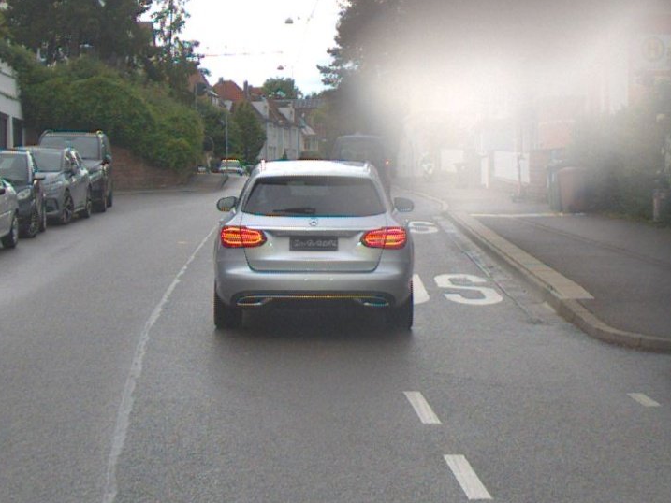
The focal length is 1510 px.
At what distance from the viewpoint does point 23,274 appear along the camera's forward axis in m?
19.5

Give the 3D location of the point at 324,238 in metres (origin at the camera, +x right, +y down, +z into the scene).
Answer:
(-0.09, -0.10, 12.30)

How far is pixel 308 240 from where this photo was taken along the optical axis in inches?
485

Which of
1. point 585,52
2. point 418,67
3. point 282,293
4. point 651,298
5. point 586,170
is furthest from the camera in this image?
point 418,67

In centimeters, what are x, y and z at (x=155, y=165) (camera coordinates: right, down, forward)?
(-641, -297, 5404)

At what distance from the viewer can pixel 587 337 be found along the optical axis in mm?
12945

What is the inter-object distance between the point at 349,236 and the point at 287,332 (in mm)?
955

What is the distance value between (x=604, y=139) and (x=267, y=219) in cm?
2014

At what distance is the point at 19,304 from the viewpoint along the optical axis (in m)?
15.7

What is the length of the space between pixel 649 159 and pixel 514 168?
755 inches

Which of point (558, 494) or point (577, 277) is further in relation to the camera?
point (577, 277)

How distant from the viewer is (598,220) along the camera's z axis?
2844 centimetres

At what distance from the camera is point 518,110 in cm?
5689

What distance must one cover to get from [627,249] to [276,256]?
10.1m

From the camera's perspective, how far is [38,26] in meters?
58.6

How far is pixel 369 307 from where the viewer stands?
12.4 meters

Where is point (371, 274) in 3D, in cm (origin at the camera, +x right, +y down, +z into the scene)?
(29, 18, 1235)

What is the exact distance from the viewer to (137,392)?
9538mm

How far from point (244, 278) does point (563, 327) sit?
121 inches

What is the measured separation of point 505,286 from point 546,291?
166 cm

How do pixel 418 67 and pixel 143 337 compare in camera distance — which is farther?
pixel 418 67

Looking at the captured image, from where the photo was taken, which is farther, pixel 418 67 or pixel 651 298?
pixel 418 67

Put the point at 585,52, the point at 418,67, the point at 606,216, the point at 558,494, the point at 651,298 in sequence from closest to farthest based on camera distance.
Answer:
the point at 558,494
the point at 651,298
the point at 606,216
the point at 585,52
the point at 418,67
